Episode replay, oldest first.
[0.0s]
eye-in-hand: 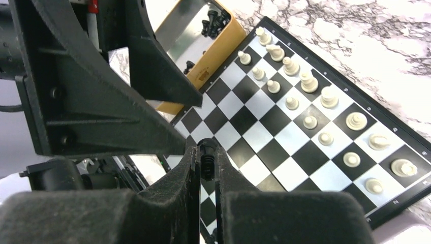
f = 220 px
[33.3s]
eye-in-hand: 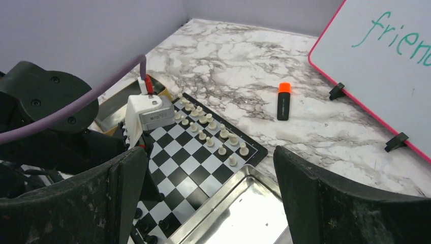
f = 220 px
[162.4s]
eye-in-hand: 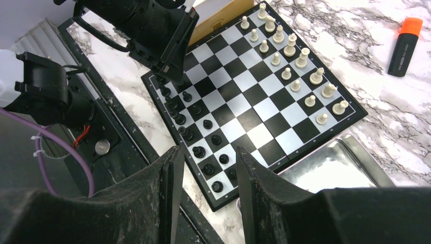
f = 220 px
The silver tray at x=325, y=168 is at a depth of 33.6 centimeters.
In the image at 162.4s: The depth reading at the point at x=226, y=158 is 34.9 centimeters.
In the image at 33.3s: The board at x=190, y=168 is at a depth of 43.6 centimeters.
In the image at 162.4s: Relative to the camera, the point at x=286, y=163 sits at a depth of 33.7 centimeters.
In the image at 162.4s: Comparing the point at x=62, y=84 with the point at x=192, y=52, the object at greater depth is the point at x=192, y=52.
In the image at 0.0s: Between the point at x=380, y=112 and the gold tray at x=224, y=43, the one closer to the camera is the point at x=380, y=112.
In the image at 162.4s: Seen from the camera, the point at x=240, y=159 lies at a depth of 12.4 centimeters.
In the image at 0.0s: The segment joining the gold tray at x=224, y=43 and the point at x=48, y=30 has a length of 24.1 centimeters.
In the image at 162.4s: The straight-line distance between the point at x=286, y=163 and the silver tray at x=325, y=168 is 6.1 centimeters.
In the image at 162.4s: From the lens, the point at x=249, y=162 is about 11.0 centimeters away.
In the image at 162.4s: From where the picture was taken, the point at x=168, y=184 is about 10.7 centimeters away.
